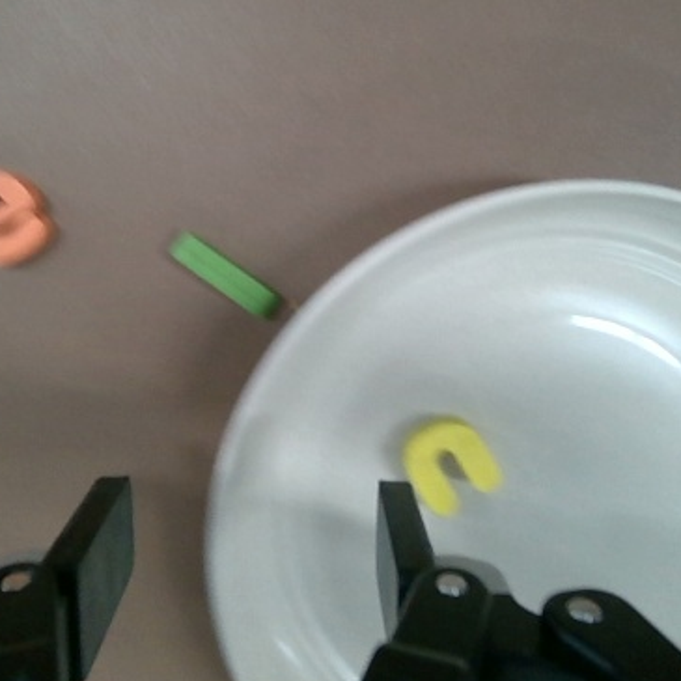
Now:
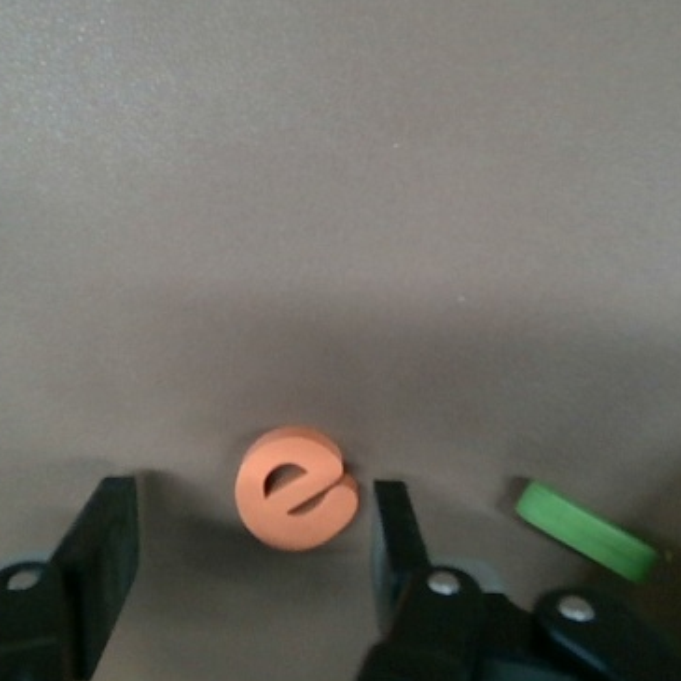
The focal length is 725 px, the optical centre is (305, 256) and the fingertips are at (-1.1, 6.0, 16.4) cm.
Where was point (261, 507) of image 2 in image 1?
out of view
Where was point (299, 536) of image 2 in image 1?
[2, 255]
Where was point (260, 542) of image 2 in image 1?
out of view
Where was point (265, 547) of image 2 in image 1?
out of view
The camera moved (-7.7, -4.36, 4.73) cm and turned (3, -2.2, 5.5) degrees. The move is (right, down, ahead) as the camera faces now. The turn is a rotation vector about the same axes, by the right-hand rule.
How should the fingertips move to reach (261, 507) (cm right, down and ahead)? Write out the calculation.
Match in image 1: out of view, so can't triangulate
Depth ~ 15.9 cm
Right of the camera = (x - centre x) * depth / focal length = (261 - 305) * 15.9 / 725 = -1.0 cm
Down from the camera = (y - centre y) * depth / focal length = (507 - 256) * 15.9 / 725 = 5.5 cm
From the fingertips = (right, down, depth) - fingertips = (-1.0, 5.5, 15.9) - (-1.1, 6.0, 16.4) = (0.1, -0.5, -0.5) cm
Between the fingers? yes
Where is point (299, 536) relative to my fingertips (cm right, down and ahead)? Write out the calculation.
Match in image 1: (2, 255)
Lens distortion: small
Corrected for the turn = (2, 255) rotated by (-3, 2.2, -5.5) degrees = (37, 320)
Disparity in x = 37 - 299 = -262 px
Pixels from centre = 37 - 305 = -268 px
Depth = (focal length * move right - pixels from centre * move ahead) / disparity = (725 * (-7.7) - (-268) * 4.73) / (-262) = (-5582.5 - (-1267.64)) / (-262) = -4314.86 / (-262) = 16.5 cm
Right of the camera = (x - centre x) * depth / focal length = (299 - 305) * 16.5 / 725 = -0.1 cm
Down from the camera = (y - centre y) * depth / focal length = (536 - 256) * 16.5 / 725 = 6.4 cm
From the fingertips = (right, down, depth) - fingertips = (-0.1, 6.4, 16.5) - (-1.1, 6.0, 16.4) = (1.0, 0.4, 0.1) cm
Between the fingers? yes
